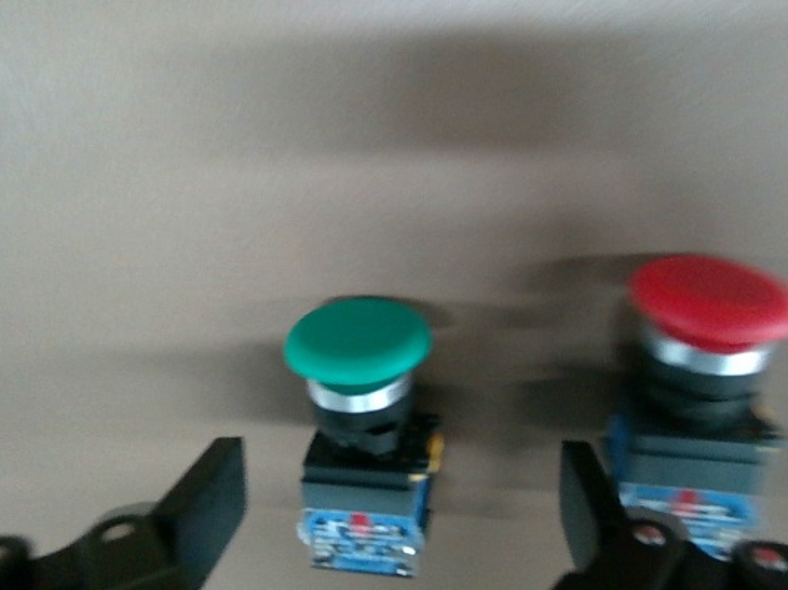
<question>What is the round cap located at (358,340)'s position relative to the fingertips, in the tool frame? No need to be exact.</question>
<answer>The round cap located at (358,340) is 1 cm left, 4 cm up and 1 cm back.</answer>
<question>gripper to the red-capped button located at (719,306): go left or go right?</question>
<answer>I'm going with right.</answer>
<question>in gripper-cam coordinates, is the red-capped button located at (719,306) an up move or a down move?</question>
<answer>Needs to go up.</answer>
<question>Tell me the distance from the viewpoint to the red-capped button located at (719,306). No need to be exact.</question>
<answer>13 cm from the camera.</answer>
